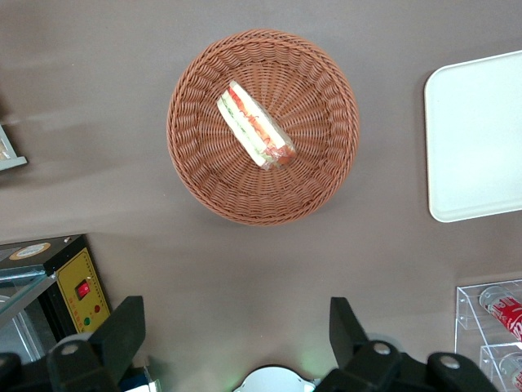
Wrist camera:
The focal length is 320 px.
### More than 20 cm wide: is that true of the round reddish-brown wicker basket at column 196, row 164? (yes/no)
yes

### please estimate depth for the yellow panel at column 77, row 286
Use cm.
56.1 cm

### depth of the cream tray at column 477, row 139
Use cm.
52.9 cm

### distance from camera to the round reddish-brown wicker basket at column 196, row 164 (cm)?
52.5 cm

### Depth reading at the sandwich at column 254, row 127 (cm)?
43.5 cm

